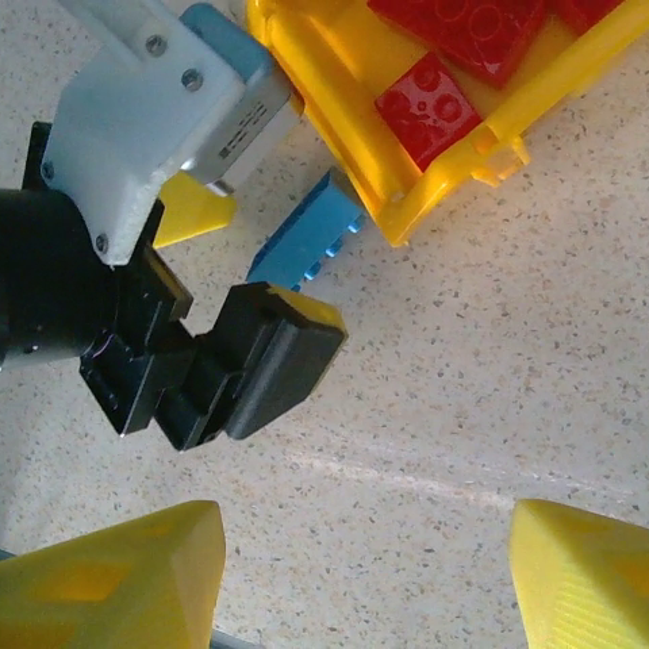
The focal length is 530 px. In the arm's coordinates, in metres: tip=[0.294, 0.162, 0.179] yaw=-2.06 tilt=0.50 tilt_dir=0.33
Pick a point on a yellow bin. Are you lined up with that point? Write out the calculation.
Yellow bin: at (342, 54)
Going straight down, the gripper lands at: (497, 359)
Error right in the picture ≈ -0.071 m
Error up in the picture ≈ 0.142 m
Picture right, in the arm's axes = (cos(yaw), sin(yaw)) = (cos(-2.06), sin(-2.06)) = (-0.470, -0.883)
Picture up, in the arm's axes = (-sin(yaw), cos(yaw)) = (0.883, -0.470)
Move = error right × picture right + error up × picture up = -0.071 × (-0.470, -0.883) + 0.142 × (0.883, -0.470) = (0.159, -0.004) m
Target = tip + move = (0.294, 0.162) + (0.159, -0.004) = (0.453, 0.158) m
Length of the move = √(0.159² + (-0.004)²) = 0.159 m
Lined up (within 0.02 m)? 0.159 ≥ 0.02, so no
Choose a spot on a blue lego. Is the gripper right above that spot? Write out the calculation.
Blue lego: at (330, 212)
Going straight down, the gripper lands at: (497, 359)
Error right in the picture ≈ -0.069 m
Error up in the picture ≈ 0.068 m
Picture right, in the arm's axes = (cos(yaw), sin(yaw)) = (cos(-2.06), sin(-2.06)) = (-0.470, -0.883)
Picture up, in the arm's axes = (-sin(yaw), cos(yaw)) = (0.883, -0.470)
Move = error right × picture right + error up × picture up = -0.069 × (-0.470, -0.883) + 0.068 × (0.883, -0.470) = (0.092, 0.029) m
Target = tip + move = (0.294, 0.162) + (0.092, 0.029) = (0.386, 0.191) m
Length of the move = √(0.092² + 0.029²) = 0.096 m
Lined up (within 0.02 m)? 0.096 ≥ 0.02, so no
